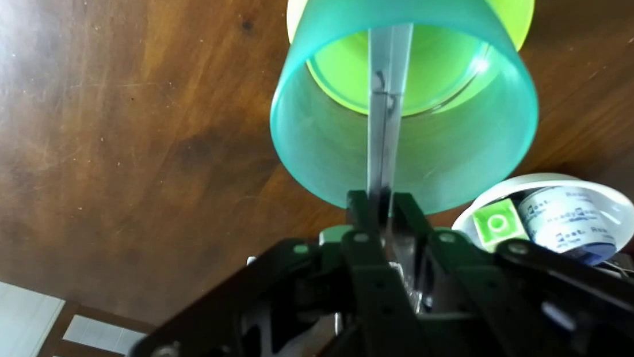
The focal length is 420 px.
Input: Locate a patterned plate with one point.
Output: Not in view
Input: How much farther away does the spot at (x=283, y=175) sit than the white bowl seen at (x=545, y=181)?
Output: 0.069 m
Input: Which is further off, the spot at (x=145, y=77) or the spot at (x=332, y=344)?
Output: The spot at (x=145, y=77)
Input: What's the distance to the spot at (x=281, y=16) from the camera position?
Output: 0.267 m
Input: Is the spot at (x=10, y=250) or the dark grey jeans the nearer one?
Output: Can't see any dark grey jeans
